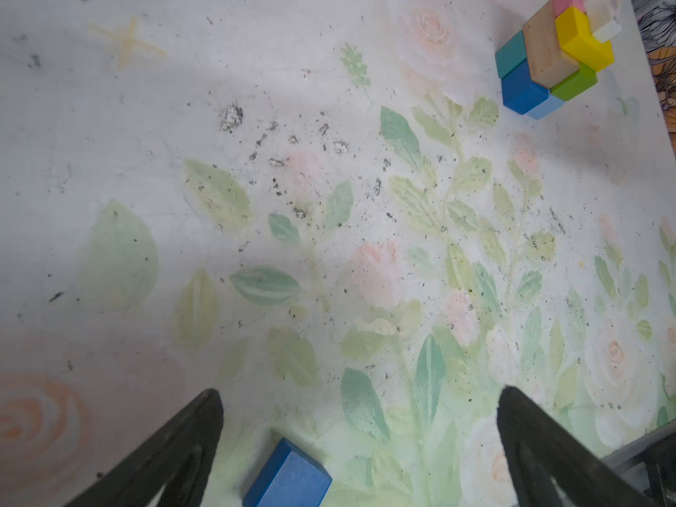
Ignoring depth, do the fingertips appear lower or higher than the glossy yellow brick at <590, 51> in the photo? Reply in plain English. In the photo, the fingertips appear lower than the glossy yellow brick at <590, 51>.
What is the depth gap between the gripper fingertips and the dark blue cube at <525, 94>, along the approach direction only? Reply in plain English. The remaining forward travel before the fingers are even with the dark blue cube at <525, 94> is 25.5 centimeters.
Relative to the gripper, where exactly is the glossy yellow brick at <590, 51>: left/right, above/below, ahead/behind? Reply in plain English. In the end effector's own frame, reaching the glossy yellow brick at <590, 51> takes a move of 20.8 centimeters right, 11.7 centimeters up and 23.6 centimeters forward.
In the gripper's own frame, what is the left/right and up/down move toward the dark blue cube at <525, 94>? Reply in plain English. To line the gripper up with the dark blue cube at <525, 94> in its own frame, it should move 16.8 centimeters right and 8.5 centimeters up.
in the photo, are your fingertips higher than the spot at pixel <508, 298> No.
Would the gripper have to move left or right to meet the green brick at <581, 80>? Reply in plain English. The green brick at <581, 80> lies to the gripper's right.
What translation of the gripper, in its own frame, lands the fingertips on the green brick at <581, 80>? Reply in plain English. The TCP reaches the green brick at <581, 80> after a tool-frame translation of 21.4 centimeters right, 9.6 centimeters up and 24.5 centimeters forward.
